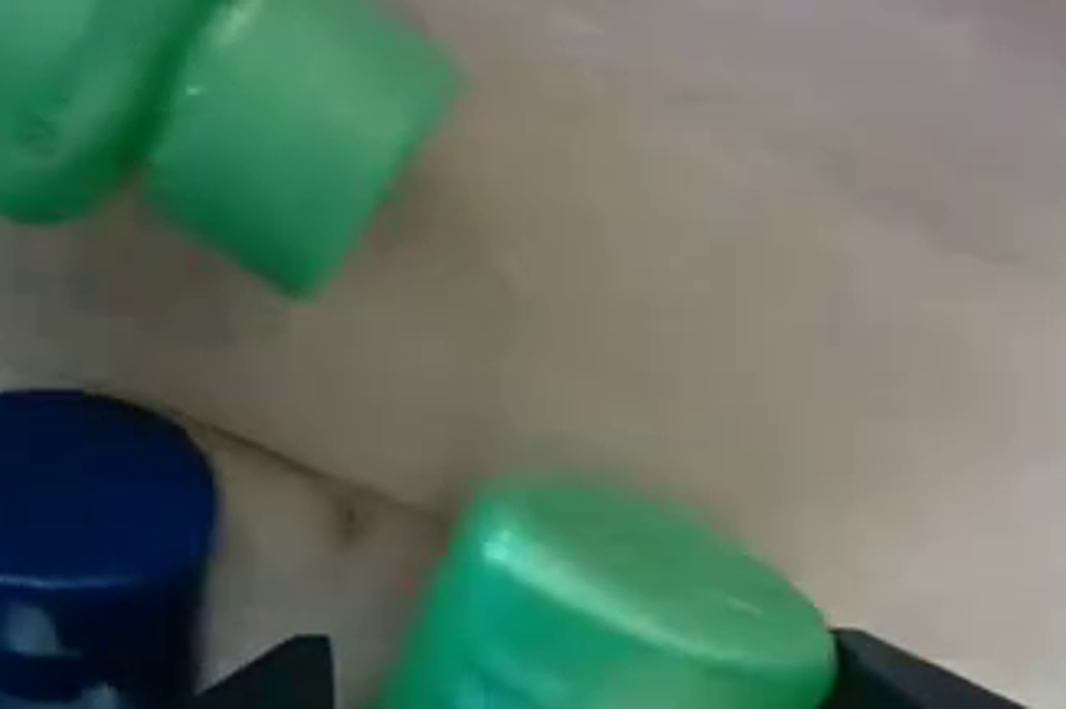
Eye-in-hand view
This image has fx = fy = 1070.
If someone viewed this photo upside down, would the green bottle seen at (613, 677) look higher than the cap seen at (315, 89) to them?
1: no 2: yes
-> 2
If every pixel's x is replaced by image width minus x, does the green bottle seen at (613, 677) then sit to the right or left of the cap seen at (315, 89)?
1: left 2: right
-> 1
If you're looking at the green bottle seen at (613, 677) in the image and want to look at the cap seen at (315, 89) next, which way do you shift your gaze, right or left?
1: left 2: right
-> 1
